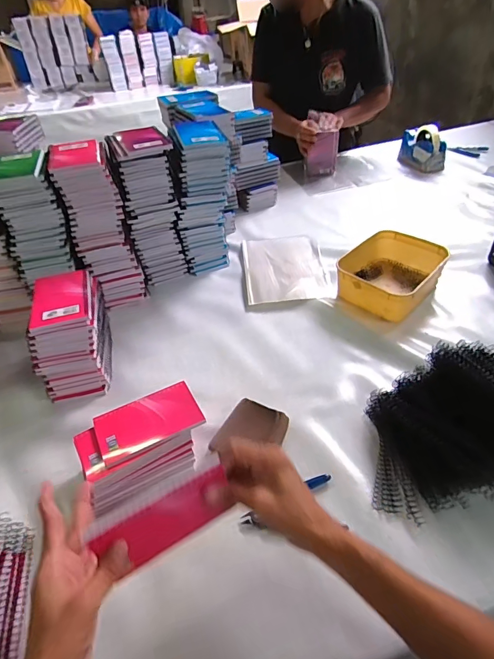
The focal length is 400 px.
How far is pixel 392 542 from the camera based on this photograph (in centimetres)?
45.1

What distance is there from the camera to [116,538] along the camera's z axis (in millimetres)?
346

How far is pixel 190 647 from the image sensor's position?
39.8cm

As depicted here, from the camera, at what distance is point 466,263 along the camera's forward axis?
2.964 feet

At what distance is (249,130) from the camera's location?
1.04 m

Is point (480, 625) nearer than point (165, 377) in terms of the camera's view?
Yes

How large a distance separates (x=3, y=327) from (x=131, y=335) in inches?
10.69

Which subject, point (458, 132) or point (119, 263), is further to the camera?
point (458, 132)

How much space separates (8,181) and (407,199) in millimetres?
1005

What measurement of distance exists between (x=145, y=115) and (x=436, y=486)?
250.1 cm

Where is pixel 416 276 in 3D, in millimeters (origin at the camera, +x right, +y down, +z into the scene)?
(352, -110, 828)

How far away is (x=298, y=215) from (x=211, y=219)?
37.7 centimetres

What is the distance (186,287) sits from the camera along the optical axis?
88.1cm

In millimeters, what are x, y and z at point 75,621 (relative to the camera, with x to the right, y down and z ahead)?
(-129, 219, 305)

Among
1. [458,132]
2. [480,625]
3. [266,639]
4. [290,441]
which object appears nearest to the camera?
[480,625]

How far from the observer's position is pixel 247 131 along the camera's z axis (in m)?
1.04

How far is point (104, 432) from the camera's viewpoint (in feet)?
1.69

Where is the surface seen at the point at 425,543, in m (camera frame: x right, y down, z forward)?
(0.199, 0.237, 0.449)

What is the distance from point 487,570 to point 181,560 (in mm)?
328

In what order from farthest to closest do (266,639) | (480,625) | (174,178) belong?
(174,178), (266,639), (480,625)

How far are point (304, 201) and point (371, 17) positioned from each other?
63.8 cm

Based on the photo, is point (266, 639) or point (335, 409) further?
point (335, 409)

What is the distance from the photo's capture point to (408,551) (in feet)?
1.46
